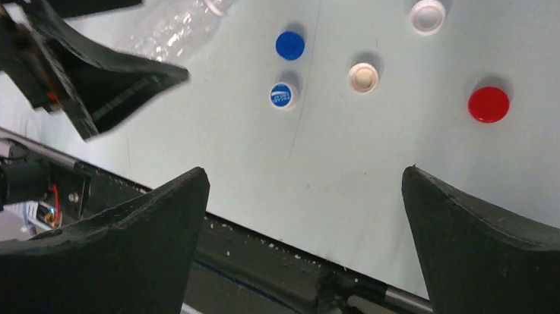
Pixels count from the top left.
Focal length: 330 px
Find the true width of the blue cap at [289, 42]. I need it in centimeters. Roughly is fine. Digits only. 3
